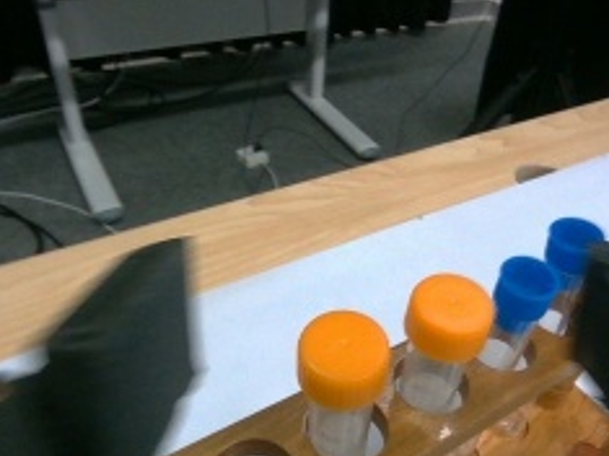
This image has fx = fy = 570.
<question>Turning the image 90 degrees counterclockwise, in which half would the orange-capped tube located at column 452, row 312 land, top or bottom?</question>
<answer>Top</answer>
<question>Does a rightward nudge carry the blue cap located at column 527, row 286 away from the centre or toward the centre of the image?</question>
<answer>Away from the centre</answer>
<question>Hit the orange-capped tube sideways toward the farthest side edge of the frame. Which way is that, left or right?</question>
<answer>Left</answer>
